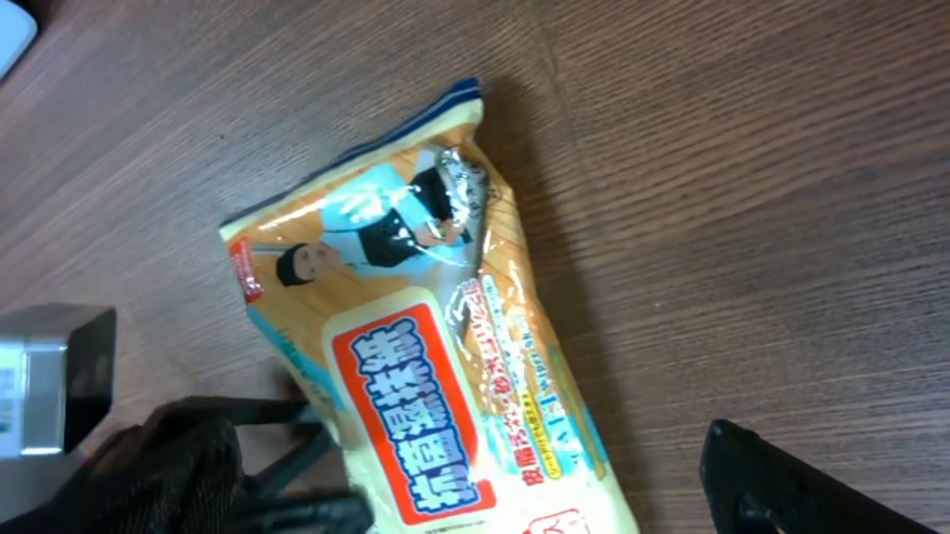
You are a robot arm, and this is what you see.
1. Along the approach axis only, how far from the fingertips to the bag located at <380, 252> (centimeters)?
10.0 centimeters.
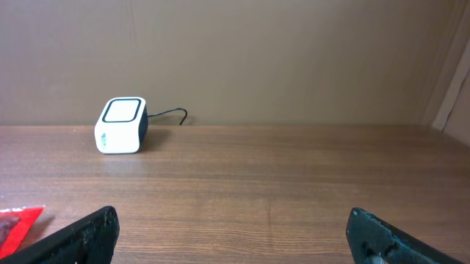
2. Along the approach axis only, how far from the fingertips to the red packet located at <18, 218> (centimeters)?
15.8 centimeters.
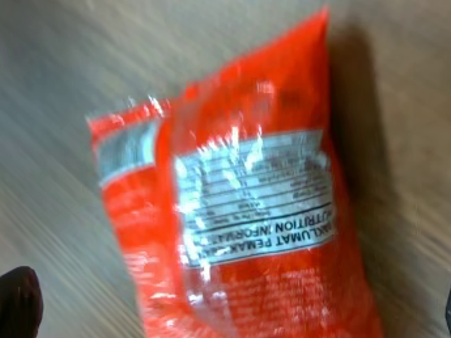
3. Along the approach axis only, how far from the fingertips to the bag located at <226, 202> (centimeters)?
2.1 centimeters.
